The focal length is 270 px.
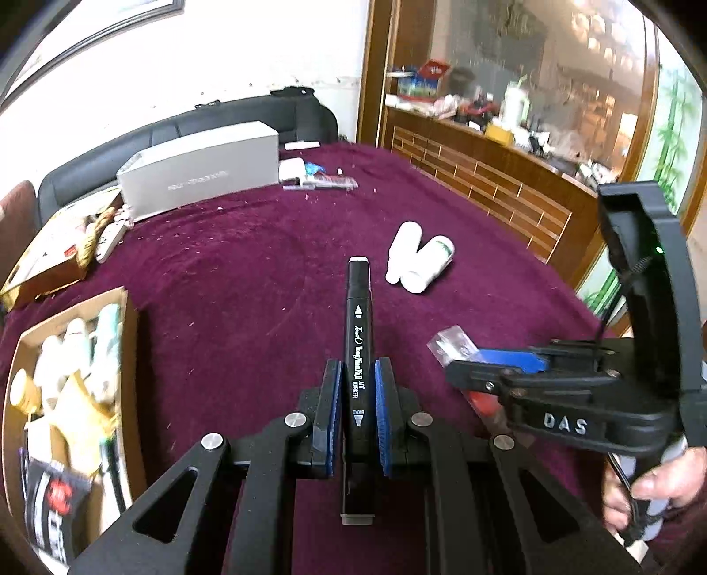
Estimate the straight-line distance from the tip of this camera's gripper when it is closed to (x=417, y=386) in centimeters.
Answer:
10.0

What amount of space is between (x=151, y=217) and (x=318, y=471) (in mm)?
491

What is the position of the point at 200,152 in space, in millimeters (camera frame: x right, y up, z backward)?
(-243, 231, -332)

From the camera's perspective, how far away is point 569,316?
27.9 centimetres

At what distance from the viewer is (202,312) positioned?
0.789 feet

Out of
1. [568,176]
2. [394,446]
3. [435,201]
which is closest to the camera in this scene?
[394,446]

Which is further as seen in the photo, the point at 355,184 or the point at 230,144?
the point at 355,184

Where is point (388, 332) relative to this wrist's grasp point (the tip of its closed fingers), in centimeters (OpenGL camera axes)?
(3.1, 0.4, -11.5)

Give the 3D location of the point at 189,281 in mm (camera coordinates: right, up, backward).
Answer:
(-187, 19, -266)

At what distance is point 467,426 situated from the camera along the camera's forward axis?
0.18 meters

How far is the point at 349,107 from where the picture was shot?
1529 mm

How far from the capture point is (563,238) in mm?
699

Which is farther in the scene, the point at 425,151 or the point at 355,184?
the point at 425,151

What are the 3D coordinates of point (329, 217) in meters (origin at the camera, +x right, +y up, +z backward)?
(-0.037, 0.117, -0.379)

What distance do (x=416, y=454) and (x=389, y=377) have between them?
3.8 cm

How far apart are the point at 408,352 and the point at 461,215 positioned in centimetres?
30.0

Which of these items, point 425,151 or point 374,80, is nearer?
point 425,151

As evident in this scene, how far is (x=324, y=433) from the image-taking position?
2.84 inches

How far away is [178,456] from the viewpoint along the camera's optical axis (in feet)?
0.47

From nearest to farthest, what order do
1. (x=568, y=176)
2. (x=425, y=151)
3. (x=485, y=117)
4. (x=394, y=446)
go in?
(x=394, y=446) → (x=568, y=176) → (x=485, y=117) → (x=425, y=151)

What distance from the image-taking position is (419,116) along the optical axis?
3.309 ft

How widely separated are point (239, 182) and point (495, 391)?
0.47m

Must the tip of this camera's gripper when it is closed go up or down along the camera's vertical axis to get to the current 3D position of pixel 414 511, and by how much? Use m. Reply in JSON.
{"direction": "down", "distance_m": 0.108}

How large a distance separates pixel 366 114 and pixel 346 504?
5.864ft

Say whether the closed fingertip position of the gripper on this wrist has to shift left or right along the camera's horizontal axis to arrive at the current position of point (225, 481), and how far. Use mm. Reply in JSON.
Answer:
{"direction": "left", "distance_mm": 35}

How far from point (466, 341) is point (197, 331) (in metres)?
0.24

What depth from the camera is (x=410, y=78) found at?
0.91 m
